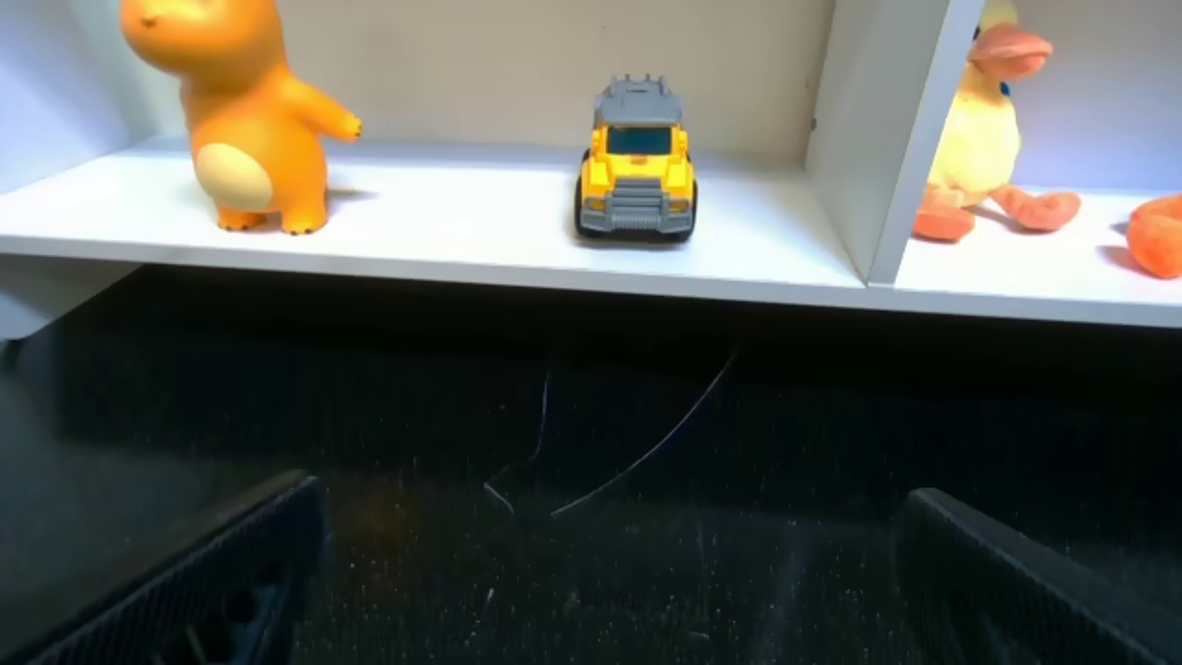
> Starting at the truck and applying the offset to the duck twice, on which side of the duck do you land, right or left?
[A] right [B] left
[A] right
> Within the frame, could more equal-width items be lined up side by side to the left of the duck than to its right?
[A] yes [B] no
[A] yes
